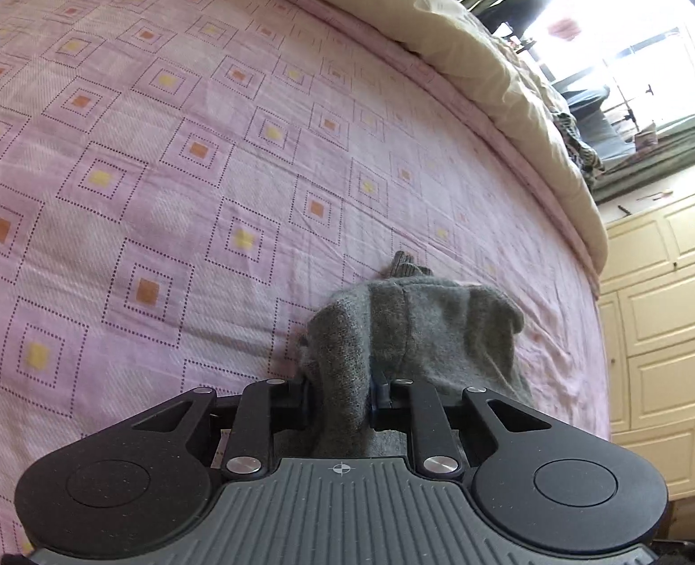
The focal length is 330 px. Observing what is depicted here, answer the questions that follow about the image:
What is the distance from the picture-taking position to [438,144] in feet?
1.193

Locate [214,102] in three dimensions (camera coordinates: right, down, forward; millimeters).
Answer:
(-85, -118, 182)

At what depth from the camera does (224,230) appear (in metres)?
0.164

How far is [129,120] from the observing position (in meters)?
0.141

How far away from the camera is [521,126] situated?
18.66 inches

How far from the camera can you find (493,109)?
1.473 ft

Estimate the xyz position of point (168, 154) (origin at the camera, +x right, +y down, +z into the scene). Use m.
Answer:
(-0.096, -0.070, 0.153)

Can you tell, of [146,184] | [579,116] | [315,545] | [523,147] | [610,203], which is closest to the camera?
[315,545]

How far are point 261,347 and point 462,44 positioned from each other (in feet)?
1.504

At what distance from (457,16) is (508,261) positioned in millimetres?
387

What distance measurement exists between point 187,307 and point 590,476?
0.517ft

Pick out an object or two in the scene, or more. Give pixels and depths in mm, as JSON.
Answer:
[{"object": "duvet", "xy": [502, 82], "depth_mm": 413}, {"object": "sock", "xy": [417, 323], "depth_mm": 184}]

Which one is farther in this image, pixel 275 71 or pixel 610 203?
pixel 610 203

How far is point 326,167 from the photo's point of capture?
228 mm

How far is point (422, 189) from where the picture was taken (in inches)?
11.87

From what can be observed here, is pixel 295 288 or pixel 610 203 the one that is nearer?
pixel 295 288

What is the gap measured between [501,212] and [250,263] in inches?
14.98

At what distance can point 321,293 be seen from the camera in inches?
7.59
